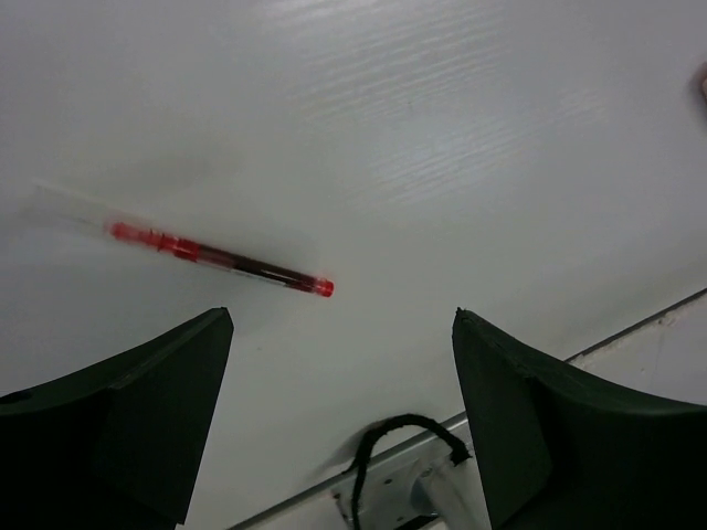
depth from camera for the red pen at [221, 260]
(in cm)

Roughly 21.3cm from the viewpoint.

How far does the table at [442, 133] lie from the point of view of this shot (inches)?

Looks like 9.0in.

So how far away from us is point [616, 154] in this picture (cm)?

Somewhere near 28.1cm.

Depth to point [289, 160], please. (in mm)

206mm, roughly.

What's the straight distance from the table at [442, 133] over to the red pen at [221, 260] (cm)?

It comes to 13.1cm.

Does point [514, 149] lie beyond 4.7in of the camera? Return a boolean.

true

